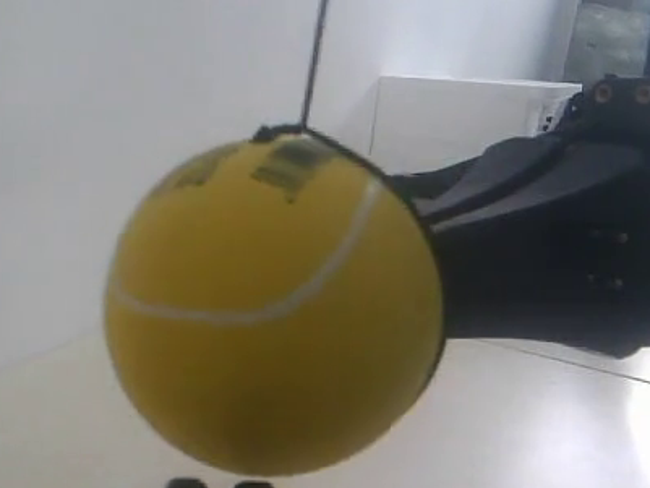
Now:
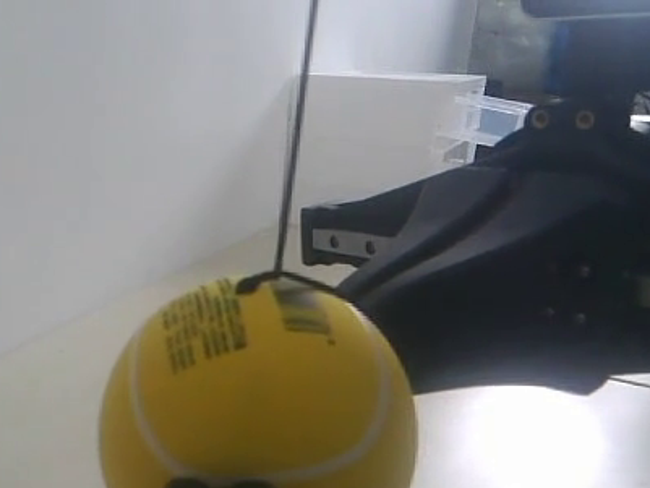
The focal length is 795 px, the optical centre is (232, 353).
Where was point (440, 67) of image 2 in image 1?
[534, 75]
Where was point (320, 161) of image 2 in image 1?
[405, 163]
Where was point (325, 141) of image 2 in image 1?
[411, 143]
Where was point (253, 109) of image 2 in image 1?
[341, 107]
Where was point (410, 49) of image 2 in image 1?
[505, 55]
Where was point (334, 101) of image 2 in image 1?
[424, 103]
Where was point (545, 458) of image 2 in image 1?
[626, 470]
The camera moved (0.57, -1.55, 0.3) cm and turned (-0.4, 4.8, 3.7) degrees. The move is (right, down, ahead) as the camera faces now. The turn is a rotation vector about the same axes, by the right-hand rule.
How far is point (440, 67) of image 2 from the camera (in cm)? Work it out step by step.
In image 1: (534, 75)
Lens distortion: small
Corrected for the turn = (534, 75) rotated by (0.4, -4.8, -3.7) degrees = (443, 60)
Parallax in y = 60 − 67 = -7 px, too small to triangulate
Depth ≈ 179.9 cm
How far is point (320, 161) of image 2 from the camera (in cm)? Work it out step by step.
In image 1: (405, 163)
Lens distortion: small
Corrected for the turn = (405, 163) rotated by (0.4, -4.8, -3.7) degrees = (324, 151)
Parallax in y = 151 − 161 = -10 px
Pixels from centre = 151 − 353 = -202 px
Depth = (focal length × move down − pixels from centre × move ahead) / parallax = (795 × (-1.55) − (-202) × 0.3) / (-10) = (-1232.25 − (-60.6)) / (-10) = -1171.65 / (-10) = 117.2 cm
